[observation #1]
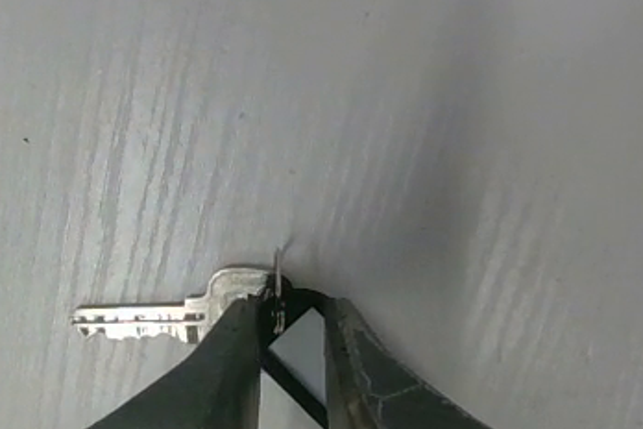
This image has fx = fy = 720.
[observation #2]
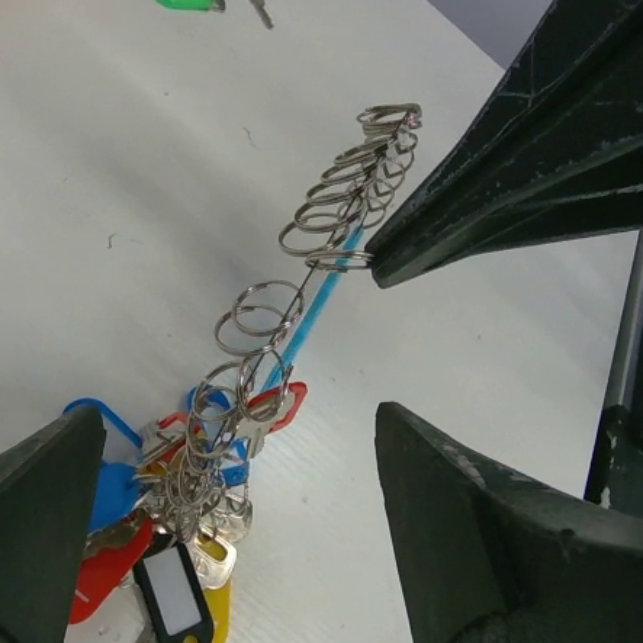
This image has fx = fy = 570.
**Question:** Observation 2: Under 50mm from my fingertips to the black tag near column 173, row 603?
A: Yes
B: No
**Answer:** B: No

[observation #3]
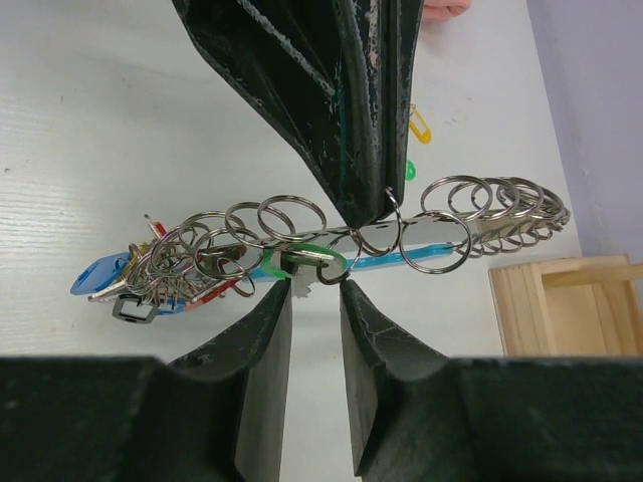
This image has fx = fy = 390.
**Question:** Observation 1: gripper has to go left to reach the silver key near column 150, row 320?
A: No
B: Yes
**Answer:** B: Yes

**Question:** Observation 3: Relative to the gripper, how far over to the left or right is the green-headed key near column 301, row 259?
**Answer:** Left by 5mm

